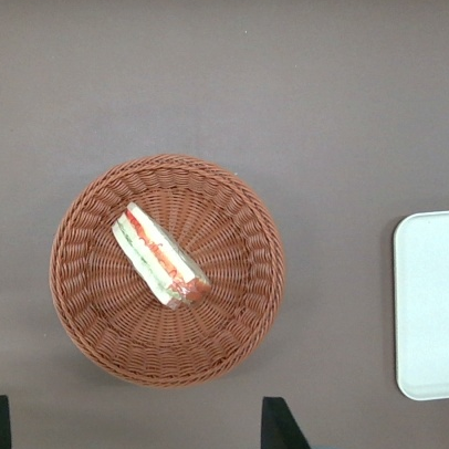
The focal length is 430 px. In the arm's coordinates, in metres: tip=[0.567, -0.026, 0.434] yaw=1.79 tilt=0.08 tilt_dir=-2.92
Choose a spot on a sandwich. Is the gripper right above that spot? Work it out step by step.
Sandwich: at (159, 257)
Going straight down, the gripper lands at: (158, 291)
Gap right in the image ≈ 0.001 m
Gap up in the image ≈ 0.036 m
Image right, in the arm's axes = (cos(yaw), sin(yaw)) = (cos(1.79), sin(1.79)) = (-0.217, 0.976)
Image up, in the arm's axes = (-sin(yaw), cos(yaw)) = (-0.976, -0.217)
Move = gap right · image right + gap up · image up = 0.001 · (-0.217, 0.976) + 0.036 · (-0.976, -0.217) = (-0.035, -0.007) m
New position = tip + move = (0.567, -0.026) + (-0.035, -0.007) = (0.532, -0.033) m
Length of the move = √((-0.035)² + (-0.007)²) = 0.036 m
Lined up (within 0.02 m)? 0.036 ≥ 0.02, so no
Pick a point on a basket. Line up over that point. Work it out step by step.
Basket: at (92, 315)
Going straight down, the gripper lands at: (158, 291)
Gap right in the image ≈ -0.091 m
Gap up in the image ≈ -0.047 m
Image right, in the arm's axes = (cos(yaw), sin(yaw)) = (cos(1.79), sin(1.79)) = (-0.217, 0.976)
Image up, in the arm's axes = (-sin(yaw), cos(yaw)) = (-0.976, -0.217)
Move = gap right · image right + gap up · image up = -0.091 · (-0.217, 0.976) + (-0.047) · (-0.976, -0.217) = (0.066, -0.079) m
New position = tip + move = (0.567, -0.026) + (0.066, -0.079) = (0.633, -0.105) m
Length of the move = √(0.066² + (-0.079)²) = 0.103 m
Lined up before the move (within 0.02 m)? 0.103 ≥ 0.02, so no
